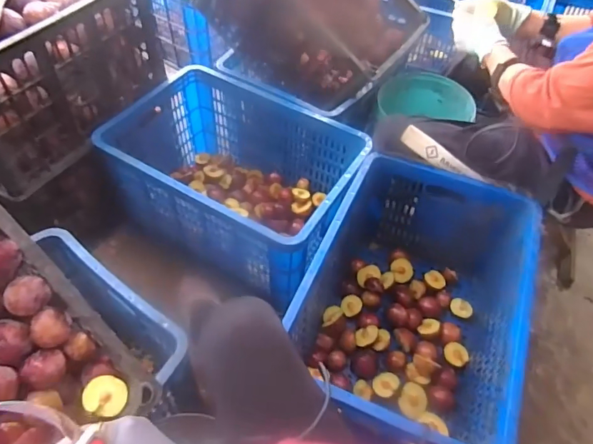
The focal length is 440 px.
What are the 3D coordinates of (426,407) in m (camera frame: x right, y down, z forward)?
(0.261, 0.371, 0.879)

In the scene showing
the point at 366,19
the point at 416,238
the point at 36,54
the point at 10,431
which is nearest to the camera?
the point at 10,431

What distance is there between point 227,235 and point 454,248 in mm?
562

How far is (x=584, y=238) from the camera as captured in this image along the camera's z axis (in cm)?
122.5

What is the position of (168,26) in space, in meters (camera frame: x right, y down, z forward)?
(-0.453, -0.697, 1.560)

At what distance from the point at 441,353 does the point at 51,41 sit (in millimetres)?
1023

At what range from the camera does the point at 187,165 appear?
1285mm

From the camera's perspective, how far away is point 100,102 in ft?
3.29

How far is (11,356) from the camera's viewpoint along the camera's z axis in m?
0.59

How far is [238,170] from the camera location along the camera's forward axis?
1.24m

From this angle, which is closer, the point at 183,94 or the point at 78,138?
the point at 78,138

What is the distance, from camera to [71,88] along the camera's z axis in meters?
0.92

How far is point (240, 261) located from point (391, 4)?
874 mm

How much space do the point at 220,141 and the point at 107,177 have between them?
355 millimetres

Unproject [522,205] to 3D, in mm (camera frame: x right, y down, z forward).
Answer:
(458, -33, 890)

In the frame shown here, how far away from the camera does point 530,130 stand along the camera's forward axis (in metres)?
0.89

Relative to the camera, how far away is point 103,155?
104.9cm

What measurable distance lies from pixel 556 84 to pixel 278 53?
2.252ft

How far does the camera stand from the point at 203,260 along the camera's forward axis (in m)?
1.10

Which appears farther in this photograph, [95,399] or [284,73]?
[284,73]

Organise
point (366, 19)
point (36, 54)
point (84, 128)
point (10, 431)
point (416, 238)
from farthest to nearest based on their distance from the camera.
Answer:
point (366, 19) > point (416, 238) > point (84, 128) > point (36, 54) > point (10, 431)

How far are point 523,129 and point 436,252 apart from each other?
36.4cm

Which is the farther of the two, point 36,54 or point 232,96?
point 232,96
